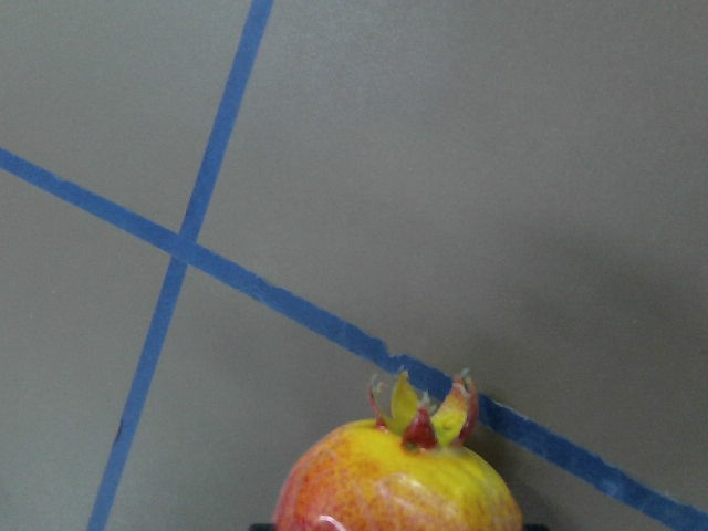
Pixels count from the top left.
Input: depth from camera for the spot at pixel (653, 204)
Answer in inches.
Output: 6.1
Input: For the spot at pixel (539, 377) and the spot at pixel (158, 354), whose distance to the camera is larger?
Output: spot at pixel (158, 354)
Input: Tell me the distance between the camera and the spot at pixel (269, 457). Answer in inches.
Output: 8.3
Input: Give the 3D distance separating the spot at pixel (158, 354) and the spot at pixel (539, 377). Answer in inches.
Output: 6.4
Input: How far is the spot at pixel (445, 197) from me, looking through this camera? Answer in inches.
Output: 7.1
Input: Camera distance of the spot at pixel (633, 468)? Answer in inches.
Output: 6.3
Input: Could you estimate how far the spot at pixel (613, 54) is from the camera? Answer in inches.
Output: 6.3
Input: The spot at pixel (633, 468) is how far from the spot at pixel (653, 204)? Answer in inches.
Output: 3.2
